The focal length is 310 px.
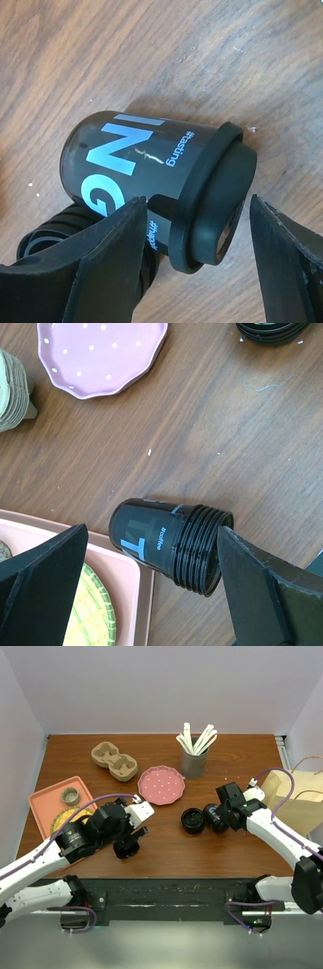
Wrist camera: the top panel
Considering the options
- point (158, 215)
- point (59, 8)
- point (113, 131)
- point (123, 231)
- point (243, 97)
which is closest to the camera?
point (123, 231)

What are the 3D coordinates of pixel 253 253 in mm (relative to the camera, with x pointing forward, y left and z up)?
(227, -70, -71)

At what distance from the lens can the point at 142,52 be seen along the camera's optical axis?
0.22 metres

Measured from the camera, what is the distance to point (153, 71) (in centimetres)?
22.0

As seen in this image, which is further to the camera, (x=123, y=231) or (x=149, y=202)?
(x=149, y=202)

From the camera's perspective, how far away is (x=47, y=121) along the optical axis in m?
0.26

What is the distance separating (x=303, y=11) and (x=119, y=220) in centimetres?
16.6

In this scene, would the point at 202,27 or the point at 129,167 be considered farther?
the point at 202,27

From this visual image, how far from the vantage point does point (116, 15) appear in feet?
0.72

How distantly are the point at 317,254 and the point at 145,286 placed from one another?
17.5cm

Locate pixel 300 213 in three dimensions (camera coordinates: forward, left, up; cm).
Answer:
(20.8, -9.9, -3.7)

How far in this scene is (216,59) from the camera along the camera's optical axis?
0.668 feet

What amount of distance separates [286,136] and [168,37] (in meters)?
0.10

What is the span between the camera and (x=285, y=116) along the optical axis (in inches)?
7.75

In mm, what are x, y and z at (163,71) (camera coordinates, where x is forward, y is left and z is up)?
(218, -1, 63)

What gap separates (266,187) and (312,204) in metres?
0.03

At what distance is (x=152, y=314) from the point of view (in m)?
0.27

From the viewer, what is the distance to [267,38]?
0.623 feet

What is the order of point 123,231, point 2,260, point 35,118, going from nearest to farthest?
point 123,231 → point 35,118 → point 2,260

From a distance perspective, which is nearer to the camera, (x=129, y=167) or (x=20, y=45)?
(x=129, y=167)

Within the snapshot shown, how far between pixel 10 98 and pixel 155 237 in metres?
0.18

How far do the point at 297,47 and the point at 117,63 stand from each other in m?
0.12

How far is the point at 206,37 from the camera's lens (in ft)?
0.67
